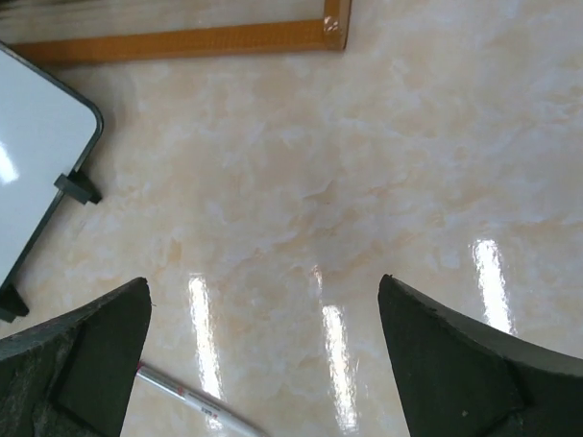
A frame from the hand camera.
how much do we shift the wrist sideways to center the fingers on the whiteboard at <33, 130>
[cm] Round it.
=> left: 21
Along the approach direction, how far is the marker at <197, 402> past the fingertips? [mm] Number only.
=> 15
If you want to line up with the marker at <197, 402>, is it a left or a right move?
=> left
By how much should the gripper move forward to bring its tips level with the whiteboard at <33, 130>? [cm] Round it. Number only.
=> 20
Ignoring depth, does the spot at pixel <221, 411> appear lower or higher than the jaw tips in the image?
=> lower
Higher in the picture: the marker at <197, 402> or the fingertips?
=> the fingertips
